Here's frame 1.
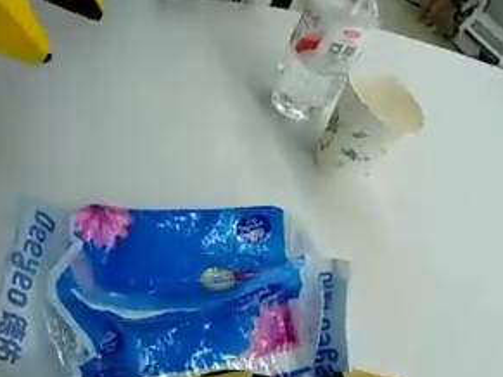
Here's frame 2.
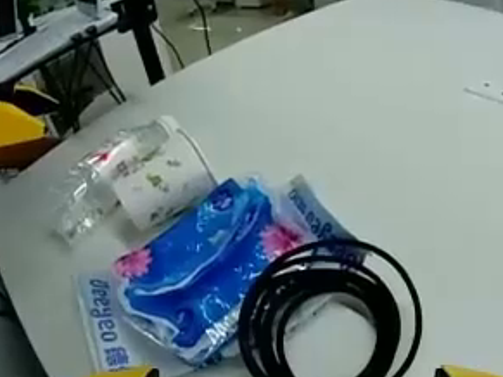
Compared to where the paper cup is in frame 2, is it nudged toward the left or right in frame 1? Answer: Right
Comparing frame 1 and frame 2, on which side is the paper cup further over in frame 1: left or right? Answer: Right
